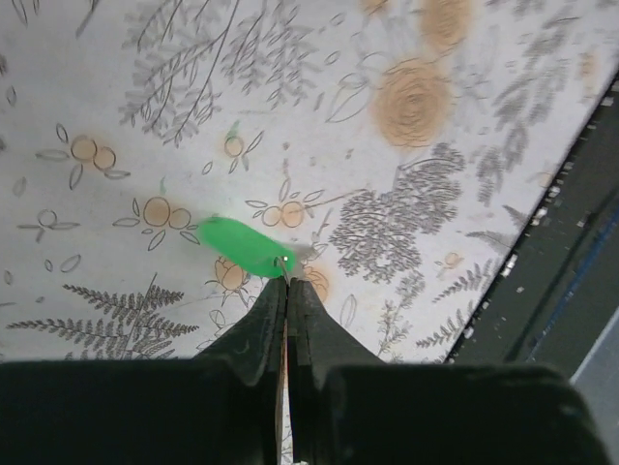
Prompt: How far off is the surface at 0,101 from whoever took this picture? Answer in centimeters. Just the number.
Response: 14

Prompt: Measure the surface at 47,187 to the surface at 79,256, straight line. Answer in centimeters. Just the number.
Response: 3

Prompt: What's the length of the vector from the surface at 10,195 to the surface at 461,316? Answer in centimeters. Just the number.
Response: 24

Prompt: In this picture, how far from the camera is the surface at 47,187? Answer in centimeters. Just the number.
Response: 16

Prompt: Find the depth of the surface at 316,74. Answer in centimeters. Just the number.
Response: 18

